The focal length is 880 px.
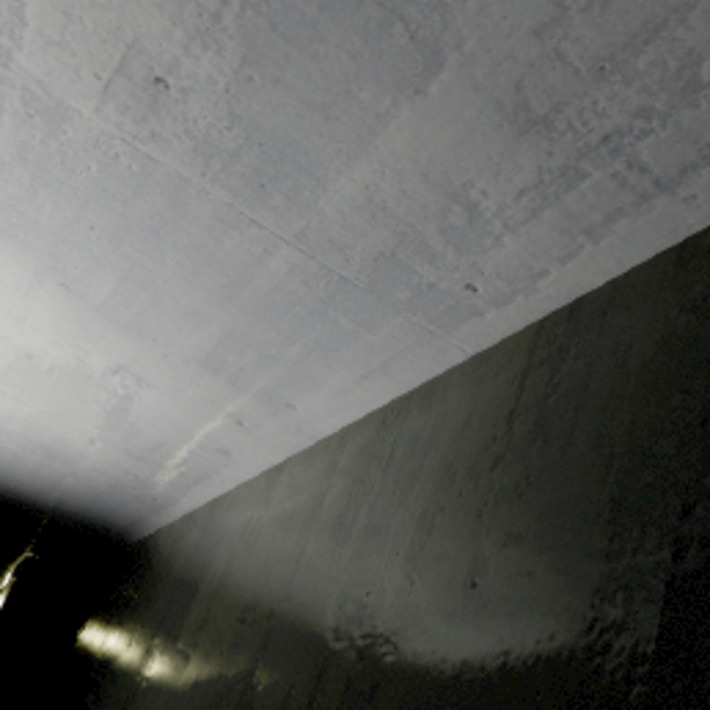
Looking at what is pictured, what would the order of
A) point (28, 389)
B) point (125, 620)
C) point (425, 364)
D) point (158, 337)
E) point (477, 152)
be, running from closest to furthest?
point (477, 152) → point (425, 364) → point (158, 337) → point (28, 389) → point (125, 620)

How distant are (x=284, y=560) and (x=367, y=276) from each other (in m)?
1.47

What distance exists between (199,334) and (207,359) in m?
0.21

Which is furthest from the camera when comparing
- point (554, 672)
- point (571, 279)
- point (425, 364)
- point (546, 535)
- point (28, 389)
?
point (28, 389)

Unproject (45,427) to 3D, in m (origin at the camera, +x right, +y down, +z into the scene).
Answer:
(-1.80, 0.47, 5.65)

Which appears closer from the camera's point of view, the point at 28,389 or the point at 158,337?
the point at 158,337

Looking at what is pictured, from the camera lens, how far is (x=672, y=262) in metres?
2.26

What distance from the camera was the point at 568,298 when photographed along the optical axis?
107 inches

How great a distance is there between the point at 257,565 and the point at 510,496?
2078 millimetres

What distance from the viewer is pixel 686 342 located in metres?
2.01

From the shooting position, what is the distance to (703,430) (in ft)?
3.31

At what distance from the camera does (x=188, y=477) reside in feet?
18.3

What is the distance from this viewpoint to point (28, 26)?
261 centimetres

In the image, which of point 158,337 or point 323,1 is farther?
point 158,337

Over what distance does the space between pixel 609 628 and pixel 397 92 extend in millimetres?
1392

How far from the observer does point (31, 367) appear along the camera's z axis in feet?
15.8

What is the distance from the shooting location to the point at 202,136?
2.72 metres

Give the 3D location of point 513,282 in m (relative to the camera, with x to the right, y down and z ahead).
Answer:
(0.50, -0.22, 2.74)

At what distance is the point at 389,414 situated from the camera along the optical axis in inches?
143

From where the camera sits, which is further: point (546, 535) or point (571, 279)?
point (571, 279)

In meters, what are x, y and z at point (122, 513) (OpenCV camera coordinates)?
(-1.69, 1.21, 6.89)

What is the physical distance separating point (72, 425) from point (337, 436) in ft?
6.62

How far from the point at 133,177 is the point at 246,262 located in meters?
0.44
